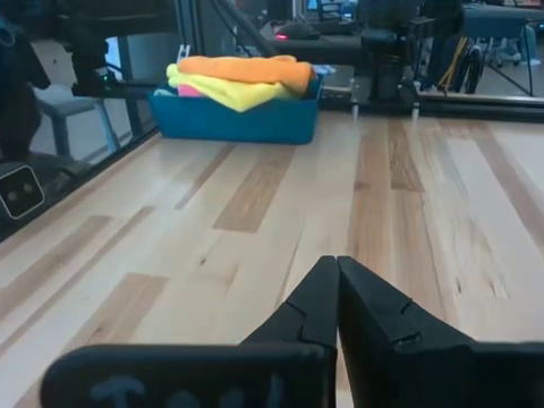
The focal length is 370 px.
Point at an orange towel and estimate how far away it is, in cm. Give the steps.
Position in the image: (247, 69)
Edges: (192, 56), (312, 79)
Apparent size = √((312 − 192)² + (79 − 56)²) = 122 px
Physical size ≈ 18.6 cm
Depth = focal length × physical size ÷ apparent size = 370 × 18.6 ÷ 122 = 56.4 cm
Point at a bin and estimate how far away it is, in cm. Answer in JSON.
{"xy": [241, 119], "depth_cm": 53.3}
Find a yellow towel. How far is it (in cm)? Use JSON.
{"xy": [232, 95], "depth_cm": 49.5}
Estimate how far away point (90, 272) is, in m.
0.31
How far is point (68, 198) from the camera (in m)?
0.41
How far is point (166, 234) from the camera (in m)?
0.36
